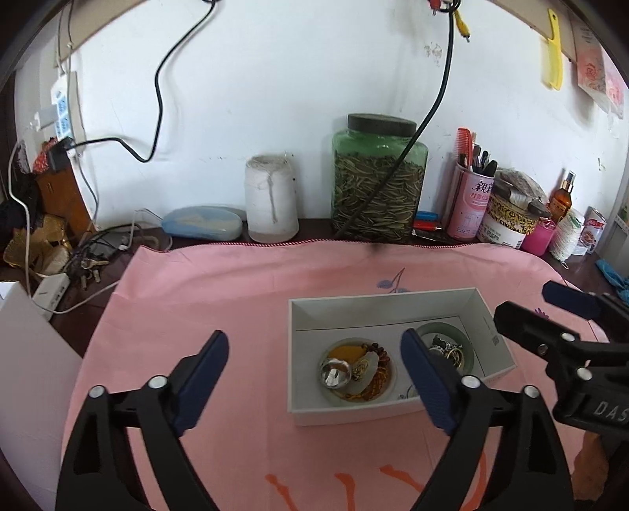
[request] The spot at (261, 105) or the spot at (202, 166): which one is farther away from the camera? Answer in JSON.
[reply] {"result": "spot at (202, 166)"}
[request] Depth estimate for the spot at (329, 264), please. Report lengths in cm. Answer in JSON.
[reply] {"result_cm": 26.5}
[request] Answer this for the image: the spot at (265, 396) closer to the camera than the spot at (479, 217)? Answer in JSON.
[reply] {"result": true}
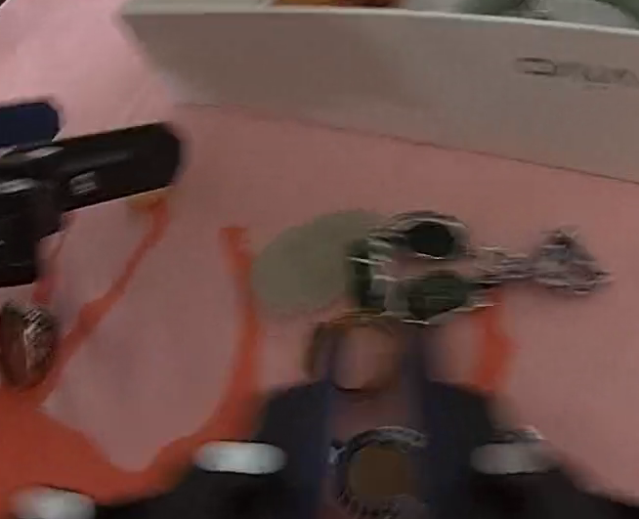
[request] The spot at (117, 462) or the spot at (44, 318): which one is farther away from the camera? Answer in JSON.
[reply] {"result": "spot at (44, 318)"}
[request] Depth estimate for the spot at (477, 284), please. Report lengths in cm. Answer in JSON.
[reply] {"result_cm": 13.5}
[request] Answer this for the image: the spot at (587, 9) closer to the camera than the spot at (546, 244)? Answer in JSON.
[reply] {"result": false}
